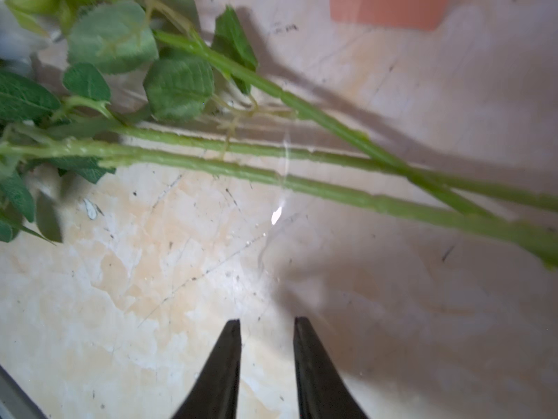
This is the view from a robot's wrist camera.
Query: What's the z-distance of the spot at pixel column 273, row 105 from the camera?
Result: Its depth is about 121 mm.
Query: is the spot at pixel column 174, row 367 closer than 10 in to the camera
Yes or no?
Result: Yes
